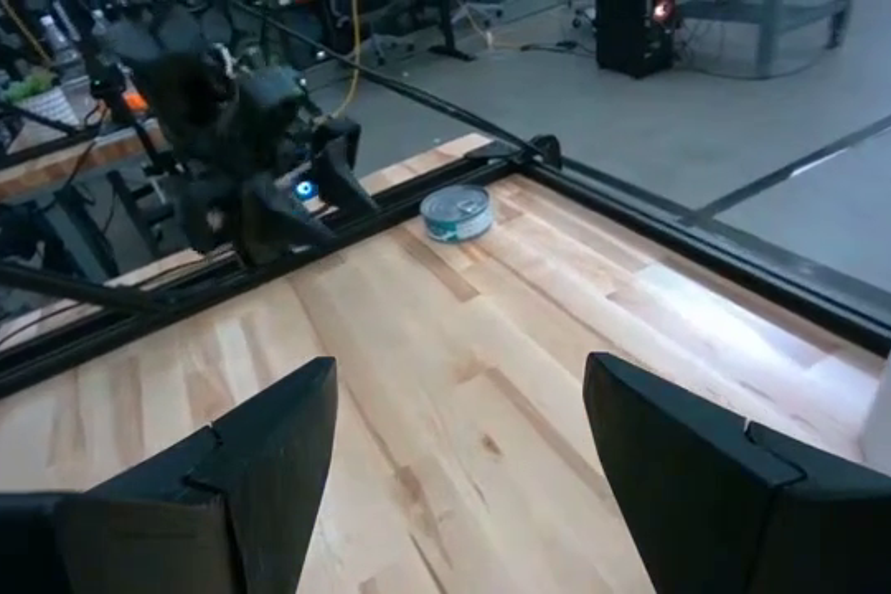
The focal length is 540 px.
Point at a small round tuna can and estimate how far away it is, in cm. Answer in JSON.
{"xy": [454, 208], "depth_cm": 64.8}
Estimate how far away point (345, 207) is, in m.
0.470
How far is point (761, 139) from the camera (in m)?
2.401
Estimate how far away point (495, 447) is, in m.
0.407
